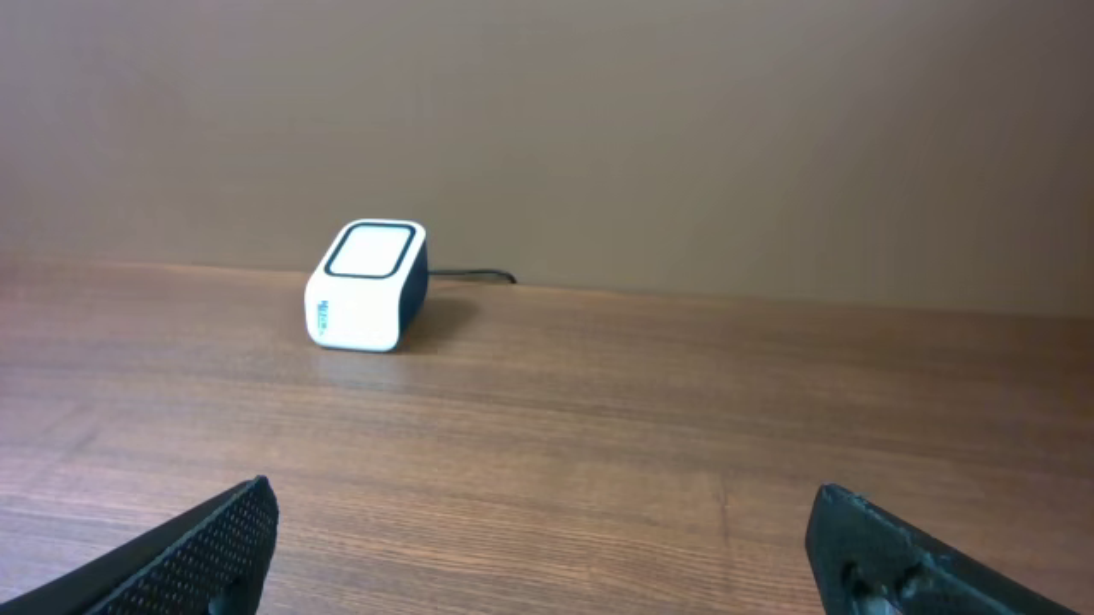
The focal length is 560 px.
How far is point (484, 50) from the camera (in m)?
0.534
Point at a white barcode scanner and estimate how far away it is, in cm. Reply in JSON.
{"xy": [370, 279], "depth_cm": 49.2}
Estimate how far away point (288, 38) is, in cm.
55.4
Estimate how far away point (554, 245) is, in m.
0.616
